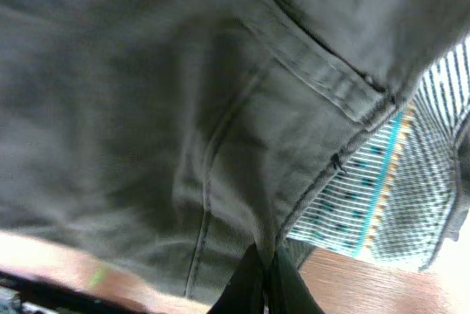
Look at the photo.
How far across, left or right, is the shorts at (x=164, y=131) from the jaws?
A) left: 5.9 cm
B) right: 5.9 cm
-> A
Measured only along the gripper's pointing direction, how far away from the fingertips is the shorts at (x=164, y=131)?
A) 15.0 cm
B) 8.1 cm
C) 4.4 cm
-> B
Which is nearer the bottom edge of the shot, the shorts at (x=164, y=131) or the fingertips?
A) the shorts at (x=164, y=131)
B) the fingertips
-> B
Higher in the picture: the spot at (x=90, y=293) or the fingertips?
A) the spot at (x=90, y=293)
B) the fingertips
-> B
